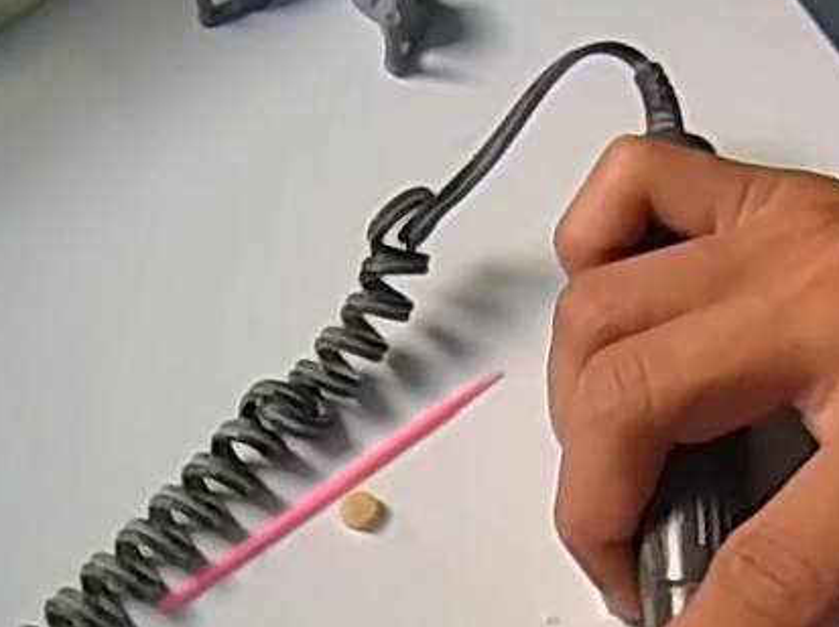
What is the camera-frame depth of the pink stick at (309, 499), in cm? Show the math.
Edges: (157, 609), (498, 374)
True size parallel to the image plane ≈ 9.6 cm
Size in the image = √((498 − 157)² + (609 − 374)²) = 414 px
Focal length ≈ 1330 px
Depth = focal length × true size ÷ size in the image = 1330 × 9.6 ÷ 414 = 30.8 cm
